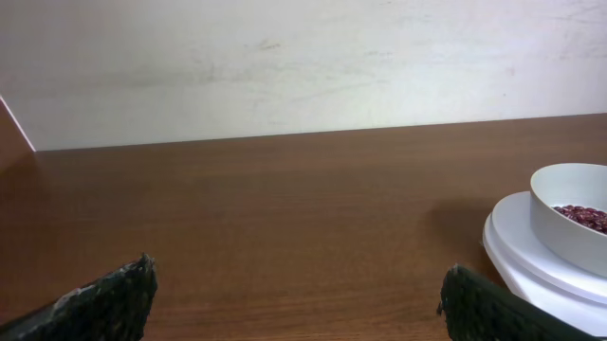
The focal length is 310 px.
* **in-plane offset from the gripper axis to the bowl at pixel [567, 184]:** Right 26.3 cm, then down 7.3 cm.
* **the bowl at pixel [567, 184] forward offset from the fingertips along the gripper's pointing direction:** 19.8 cm.
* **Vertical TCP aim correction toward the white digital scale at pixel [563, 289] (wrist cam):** Down.
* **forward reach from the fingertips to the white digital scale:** 10.8 cm.
